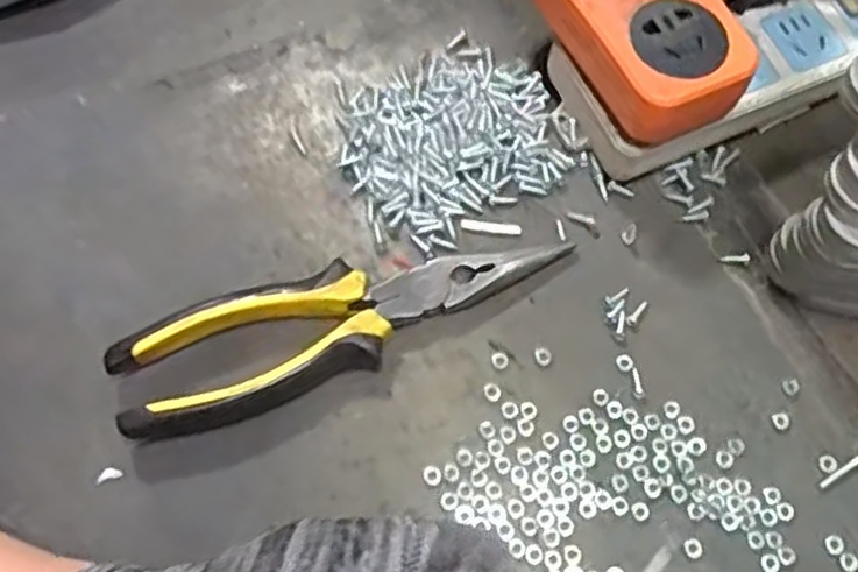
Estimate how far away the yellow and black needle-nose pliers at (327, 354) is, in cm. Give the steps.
Edges: (117, 415), (533, 275)
Physical size parallel to the image plane ~ 18.5 cm
Size in the image = sqrt((533 - 117)**2 + (415 - 275)**2) = 439 px
Focal length ~ 830 px
Depth = focal length * physical size / size in the image = 830 * 18.5 / 439 = 35.0 cm
